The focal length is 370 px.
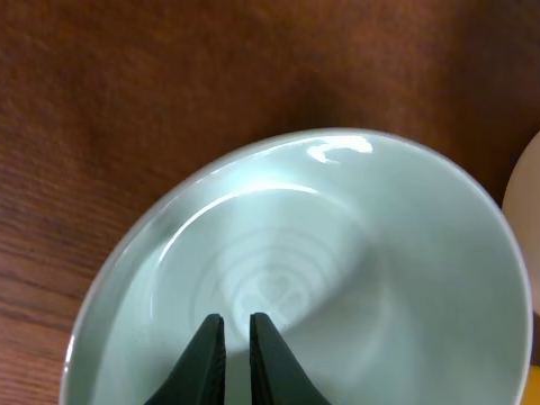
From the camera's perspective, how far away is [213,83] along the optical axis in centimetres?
11.8

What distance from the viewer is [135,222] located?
0.375 ft

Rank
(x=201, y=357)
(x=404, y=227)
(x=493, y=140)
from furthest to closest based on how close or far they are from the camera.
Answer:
(x=493, y=140)
(x=404, y=227)
(x=201, y=357)

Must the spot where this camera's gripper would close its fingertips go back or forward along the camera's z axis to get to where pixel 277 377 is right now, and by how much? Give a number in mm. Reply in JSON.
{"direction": "back", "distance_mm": 33}

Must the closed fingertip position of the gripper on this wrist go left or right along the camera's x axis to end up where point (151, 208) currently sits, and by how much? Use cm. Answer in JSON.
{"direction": "left", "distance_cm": 2.9}

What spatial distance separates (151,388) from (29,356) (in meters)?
0.041

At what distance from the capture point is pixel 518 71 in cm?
15.3

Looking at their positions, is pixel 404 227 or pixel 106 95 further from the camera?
pixel 404 227

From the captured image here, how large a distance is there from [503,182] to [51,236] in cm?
17.3

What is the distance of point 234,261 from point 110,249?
0.134ft

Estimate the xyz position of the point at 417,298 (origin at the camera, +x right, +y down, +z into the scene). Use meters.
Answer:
(0.054, 0.035, 0.139)

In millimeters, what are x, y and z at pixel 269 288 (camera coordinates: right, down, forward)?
(0, 30, 130)

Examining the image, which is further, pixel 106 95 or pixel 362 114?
pixel 362 114

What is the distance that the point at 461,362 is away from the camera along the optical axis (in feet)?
0.449

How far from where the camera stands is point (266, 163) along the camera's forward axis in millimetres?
117

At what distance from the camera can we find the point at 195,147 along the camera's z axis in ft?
0.390

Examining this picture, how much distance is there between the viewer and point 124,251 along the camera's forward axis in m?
0.110

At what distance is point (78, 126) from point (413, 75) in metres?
0.119

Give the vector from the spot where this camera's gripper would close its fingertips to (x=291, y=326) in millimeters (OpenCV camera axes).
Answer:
(16, 12, 40)

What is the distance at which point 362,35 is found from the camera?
0.132 metres

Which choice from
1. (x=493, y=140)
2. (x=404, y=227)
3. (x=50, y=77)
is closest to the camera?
(x=50, y=77)

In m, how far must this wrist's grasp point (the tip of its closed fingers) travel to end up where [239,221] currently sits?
0.039

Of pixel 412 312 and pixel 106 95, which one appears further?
pixel 412 312

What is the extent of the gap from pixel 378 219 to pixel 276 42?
71mm

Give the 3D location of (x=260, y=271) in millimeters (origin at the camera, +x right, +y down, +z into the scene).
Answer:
(-4, 24, 128)

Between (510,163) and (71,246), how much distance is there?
0.561ft

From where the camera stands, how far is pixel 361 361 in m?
0.143
